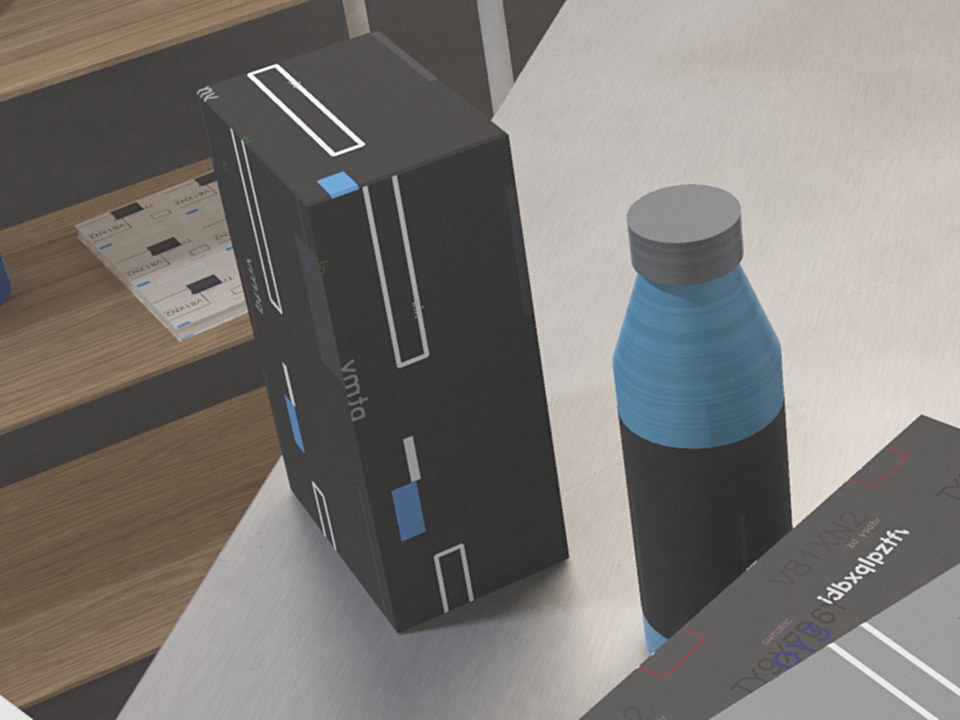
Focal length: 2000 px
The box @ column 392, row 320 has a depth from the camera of 568 mm.
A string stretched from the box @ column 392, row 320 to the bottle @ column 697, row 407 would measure 94 mm.
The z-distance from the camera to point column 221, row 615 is 644 mm.
